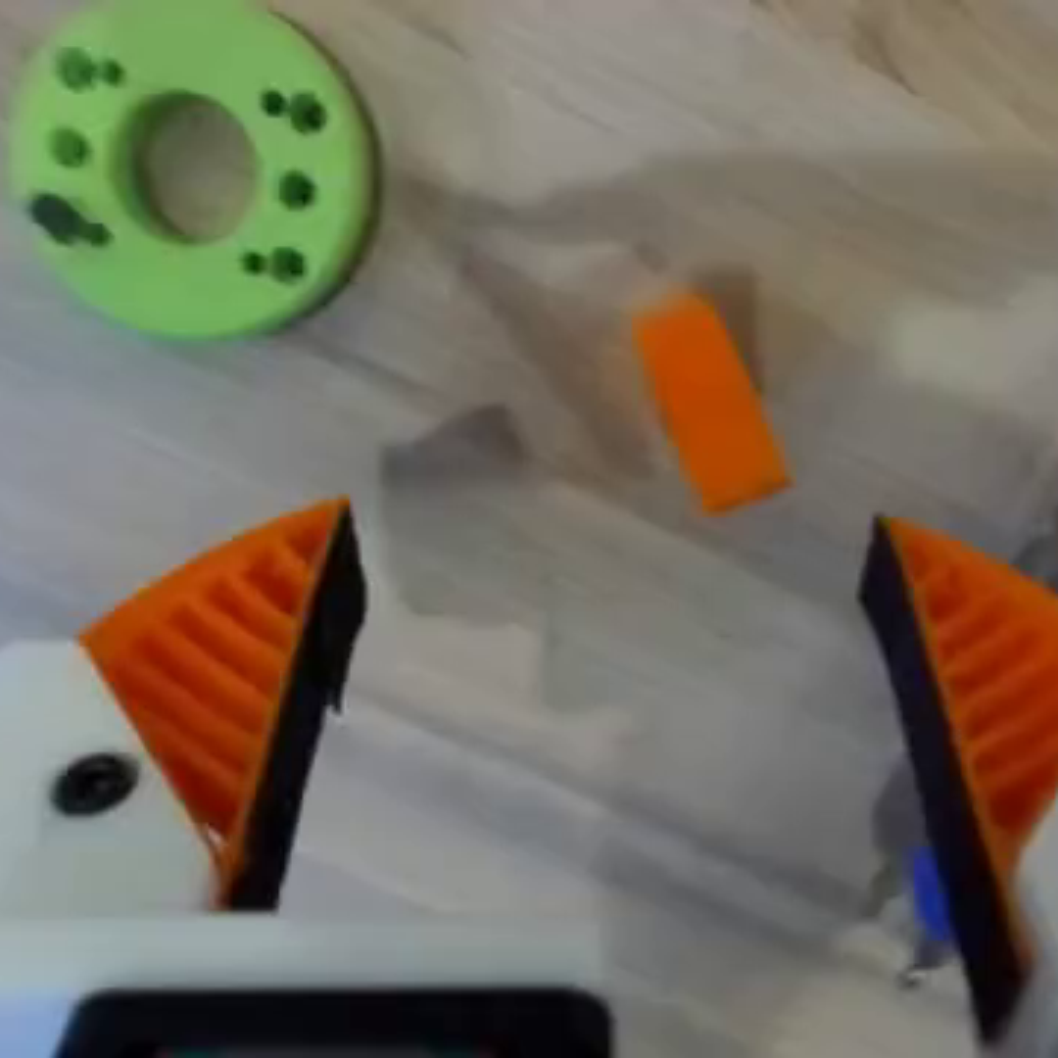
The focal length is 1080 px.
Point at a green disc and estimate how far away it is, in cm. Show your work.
Position in the image: (145, 54)
Edges: (13, 168), (374, 168)
Apparent size = 374 - 13 = 361 px
Real size ≈ 9.5 cm
Distance = focal length · real size / apparent size = 1080 · 9.5 / 361 = 28.4 cm
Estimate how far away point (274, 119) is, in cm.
28.5
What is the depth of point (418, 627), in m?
0.329
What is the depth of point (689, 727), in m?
0.336
